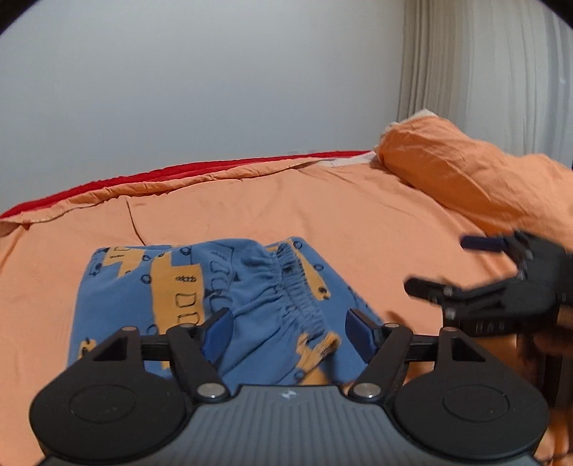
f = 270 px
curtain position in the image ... (484, 72)
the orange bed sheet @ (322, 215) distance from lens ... 38 centimeters
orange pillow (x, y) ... (466, 172)
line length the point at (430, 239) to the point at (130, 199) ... 48 centimeters
